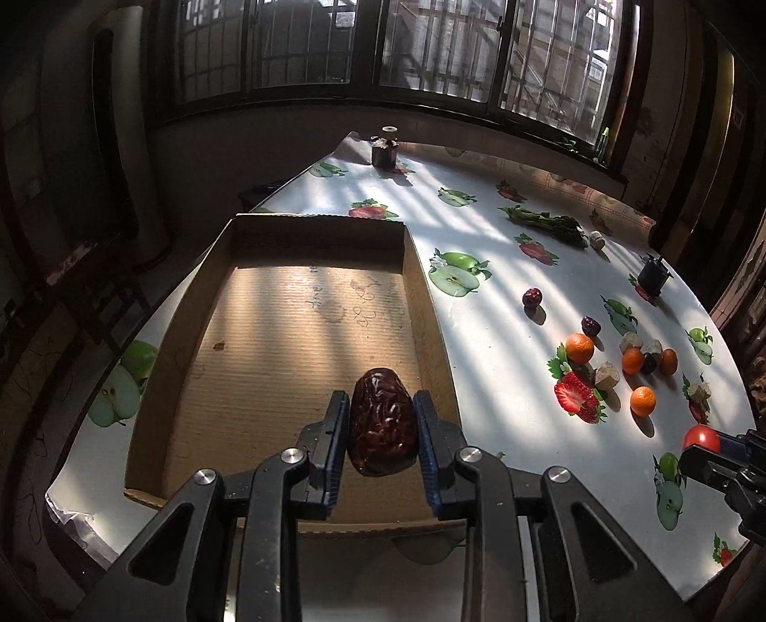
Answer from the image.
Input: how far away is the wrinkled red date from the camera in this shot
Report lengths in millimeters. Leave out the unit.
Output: 99
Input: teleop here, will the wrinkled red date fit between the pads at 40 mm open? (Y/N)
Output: Y
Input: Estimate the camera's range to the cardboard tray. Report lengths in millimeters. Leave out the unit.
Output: 265
